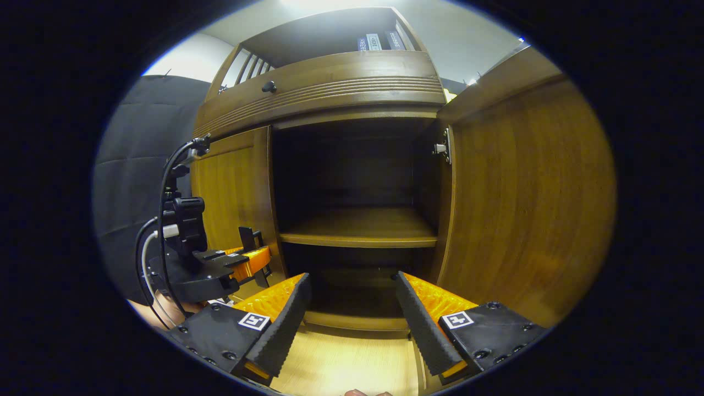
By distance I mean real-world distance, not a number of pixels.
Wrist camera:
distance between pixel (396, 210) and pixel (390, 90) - 35.6 centimetres
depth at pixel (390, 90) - 20.6 centimetres
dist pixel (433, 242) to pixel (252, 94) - 45.2 centimetres
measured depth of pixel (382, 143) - 54.2 centimetres
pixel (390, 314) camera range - 38.2 centimetres
